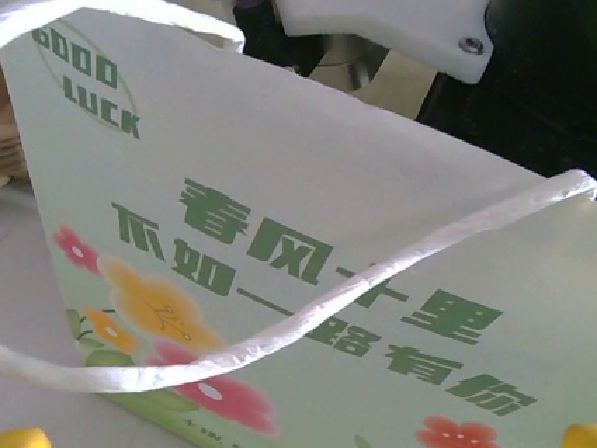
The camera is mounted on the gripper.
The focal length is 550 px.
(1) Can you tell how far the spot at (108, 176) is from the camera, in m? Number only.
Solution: 0.150
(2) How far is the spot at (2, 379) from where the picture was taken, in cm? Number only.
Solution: 31.5
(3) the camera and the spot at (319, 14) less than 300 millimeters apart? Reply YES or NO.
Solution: YES
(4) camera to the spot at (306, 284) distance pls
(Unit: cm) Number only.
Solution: 14.2
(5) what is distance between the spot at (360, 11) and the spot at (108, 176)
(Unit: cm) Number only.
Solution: 7.8
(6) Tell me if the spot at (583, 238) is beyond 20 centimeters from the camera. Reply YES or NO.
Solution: NO
